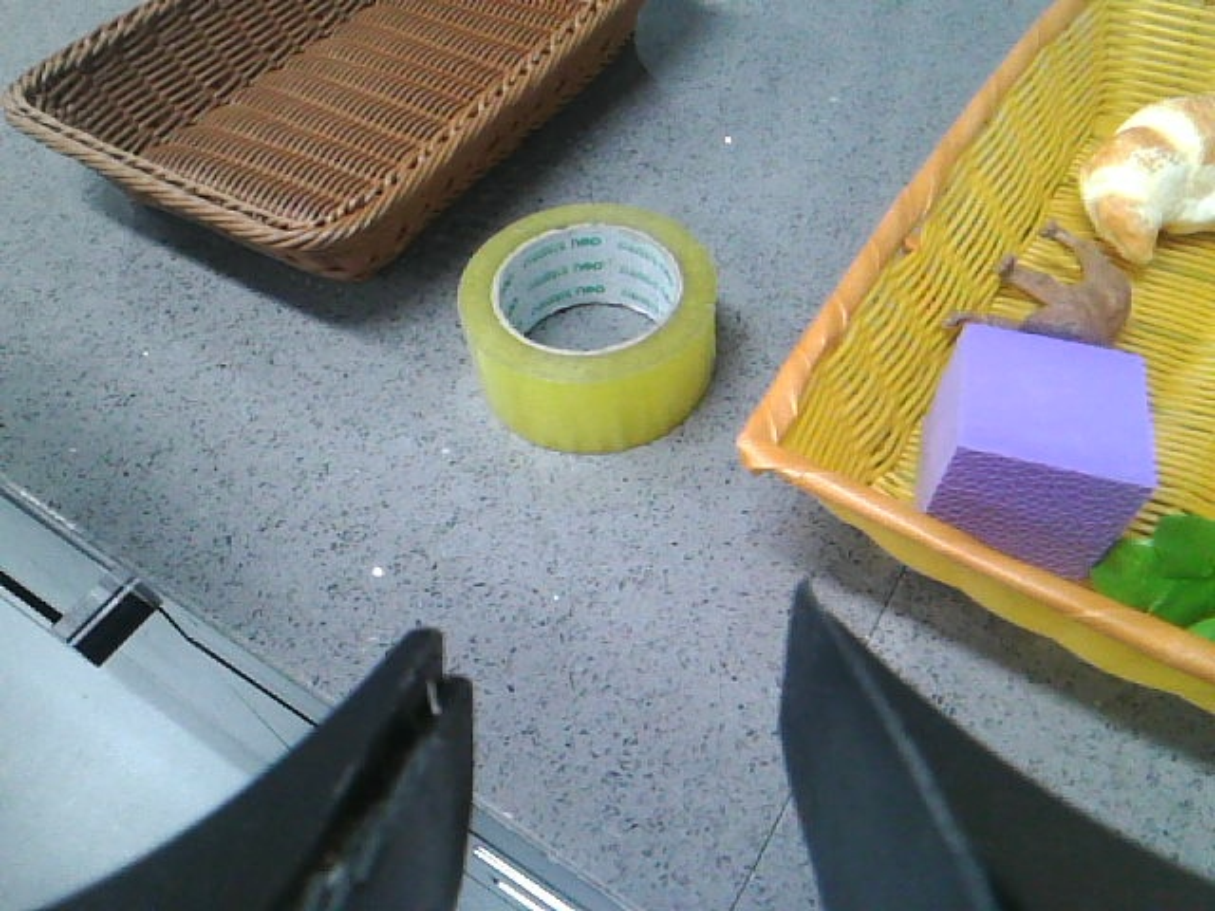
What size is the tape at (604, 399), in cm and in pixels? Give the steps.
Actual size ≈ 10.4 cm
Edges: (464, 328), (714, 328)
Apparent size = 714 - 464 = 250 px
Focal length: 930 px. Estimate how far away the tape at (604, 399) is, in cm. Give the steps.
Distance = focal length × actual size / apparent size = 930 × 10.4 / 250 = 38.7 cm
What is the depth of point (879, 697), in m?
0.089
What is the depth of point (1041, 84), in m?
0.455
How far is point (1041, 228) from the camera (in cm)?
44.6
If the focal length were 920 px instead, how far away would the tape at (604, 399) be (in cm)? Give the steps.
Distance = focal length × actual size / apparent size = 920 × 10.4 / 250 = 38.3 cm
